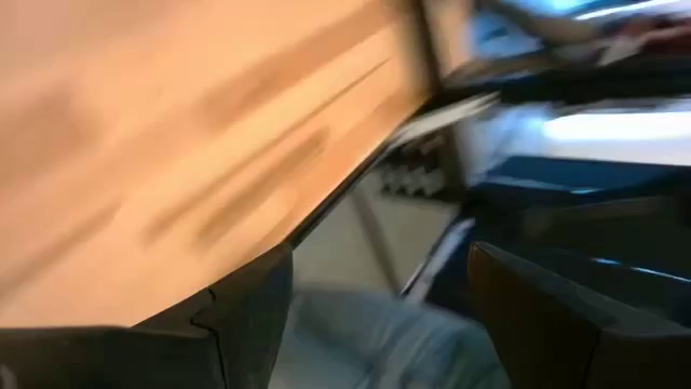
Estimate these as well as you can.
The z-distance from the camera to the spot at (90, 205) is 0.272m.
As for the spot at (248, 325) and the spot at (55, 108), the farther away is the spot at (55, 108).
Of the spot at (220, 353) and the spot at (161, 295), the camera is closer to the spot at (220, 353).
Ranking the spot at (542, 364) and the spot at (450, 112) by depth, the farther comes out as the spot at (450, 112).
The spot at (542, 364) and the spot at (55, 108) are 0.327m apart.
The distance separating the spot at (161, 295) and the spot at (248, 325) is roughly 0.296m.
